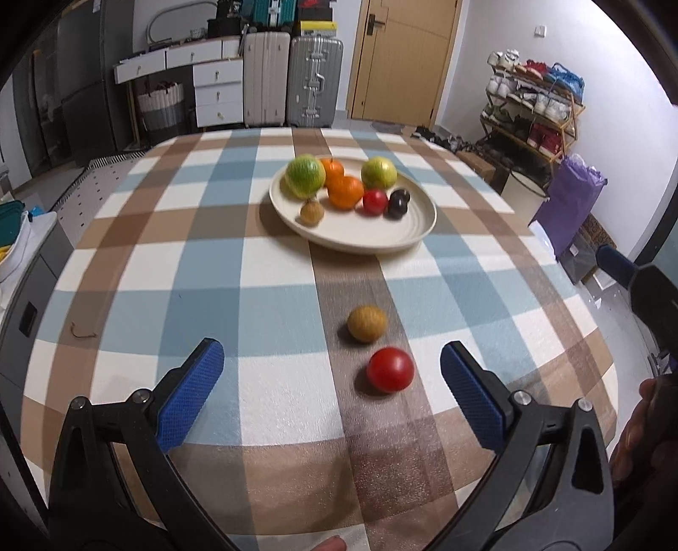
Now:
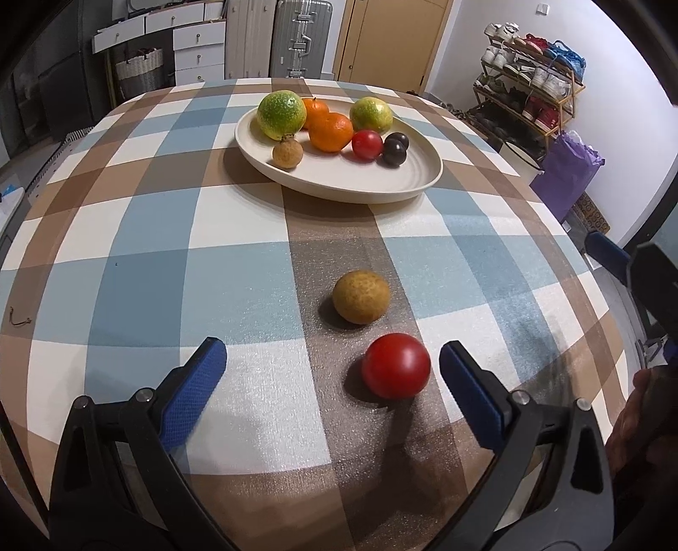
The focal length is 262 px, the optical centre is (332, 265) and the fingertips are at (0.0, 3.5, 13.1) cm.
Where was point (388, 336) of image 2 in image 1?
[384, 349]
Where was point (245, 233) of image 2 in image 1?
[282, 277]
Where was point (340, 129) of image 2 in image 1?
[352, 190]
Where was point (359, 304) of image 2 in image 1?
[365, 328]
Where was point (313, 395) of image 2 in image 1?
[333, 390]
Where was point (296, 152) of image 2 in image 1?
[318, 212]
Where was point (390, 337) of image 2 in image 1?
[386, 350]
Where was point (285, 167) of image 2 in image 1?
[310, 223]
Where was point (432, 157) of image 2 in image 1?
[429, 209]
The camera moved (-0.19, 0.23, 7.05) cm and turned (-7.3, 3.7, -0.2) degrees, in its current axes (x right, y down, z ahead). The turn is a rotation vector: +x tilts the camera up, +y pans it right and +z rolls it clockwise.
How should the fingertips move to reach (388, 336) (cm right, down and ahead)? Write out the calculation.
In image 1: (384, 349)
Lens distortion: too large to triangulate
Depth by eye ≈ 13.0 cm
Right of the camera ≈ 2.9 cm
Down from the camera ≈ 3.7 cm
Offset = (right, down, depth) − fingertips = (2.9, 3.7, 13.0) − (0.0, 3.5, 13.1) = (2.9, 0.2, -0.1) cm
Would the fingertips close on that exact spot? maybe
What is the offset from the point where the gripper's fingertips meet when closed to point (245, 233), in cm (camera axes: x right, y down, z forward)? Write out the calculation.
In image 1: (282, 277)
Lens distortion: too large to triangulate
Depth by eye ≈ 18.7 cm
Right of the camera ≈ -6.5 cm
Down from the camera ≈ -2.4 cm
Offset = (right, down, depth) − fingertips = (-6.5, -2.4, 18.7) − (0.0, 3.5, 13.1) = (-6.5, -5.9, 5.6) cm
Would the fingertips close on that exact spot? no
